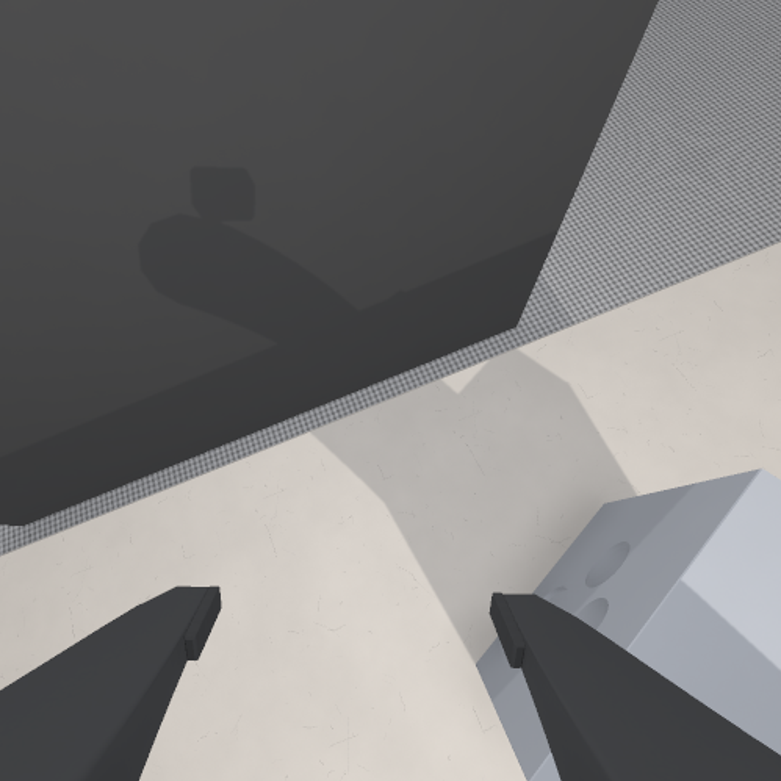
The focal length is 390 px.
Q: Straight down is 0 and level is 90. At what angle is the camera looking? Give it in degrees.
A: 22
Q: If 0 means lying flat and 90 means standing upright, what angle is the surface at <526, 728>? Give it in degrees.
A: 90
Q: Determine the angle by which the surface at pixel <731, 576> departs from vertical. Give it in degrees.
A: 90
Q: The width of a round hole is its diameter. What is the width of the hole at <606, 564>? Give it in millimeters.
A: 35
